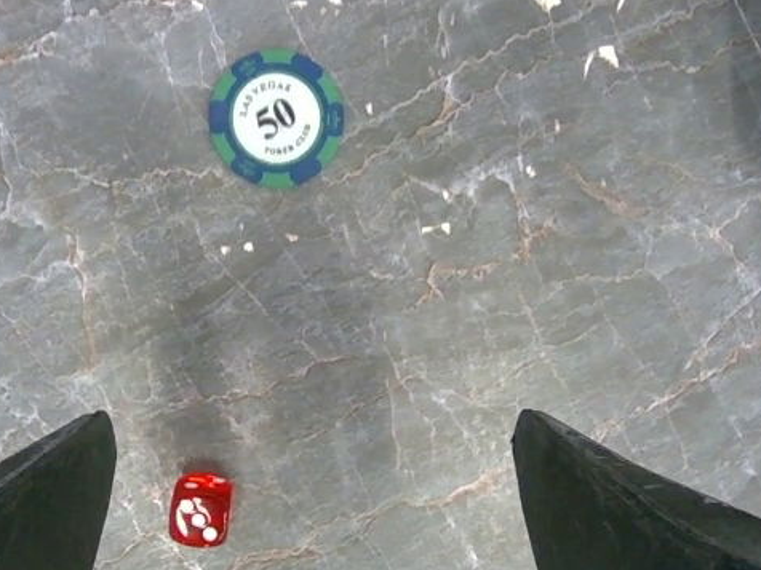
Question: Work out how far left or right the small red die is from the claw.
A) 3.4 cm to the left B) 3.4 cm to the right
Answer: A

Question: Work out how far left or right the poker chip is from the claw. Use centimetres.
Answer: 1.1 cm to the left

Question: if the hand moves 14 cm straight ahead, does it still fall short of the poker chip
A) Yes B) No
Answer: B

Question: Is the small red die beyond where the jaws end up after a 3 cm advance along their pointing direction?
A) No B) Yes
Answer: A

